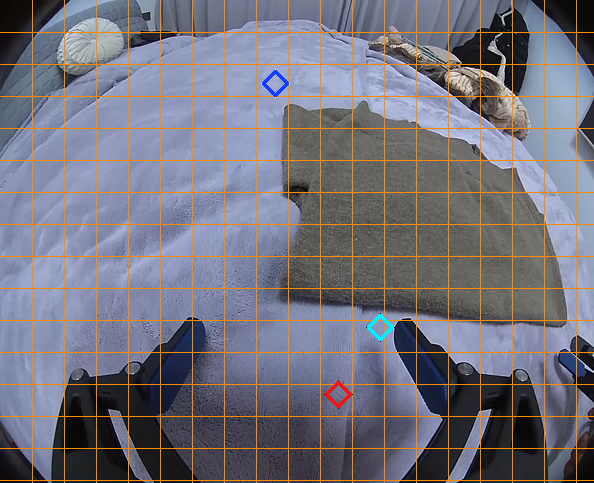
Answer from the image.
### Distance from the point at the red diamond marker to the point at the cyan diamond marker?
53 mm

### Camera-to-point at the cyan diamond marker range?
140 mm

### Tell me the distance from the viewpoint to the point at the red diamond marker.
111 mm

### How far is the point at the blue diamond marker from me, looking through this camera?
280 mm

